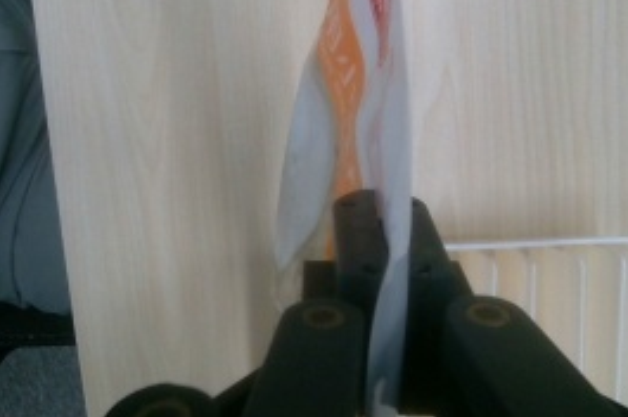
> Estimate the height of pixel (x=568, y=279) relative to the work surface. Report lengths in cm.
It's 4.9 cm up.
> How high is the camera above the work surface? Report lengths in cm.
The camera is at 34.0 cm.
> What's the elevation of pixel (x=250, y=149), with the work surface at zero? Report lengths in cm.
It's 0.0 cm up.
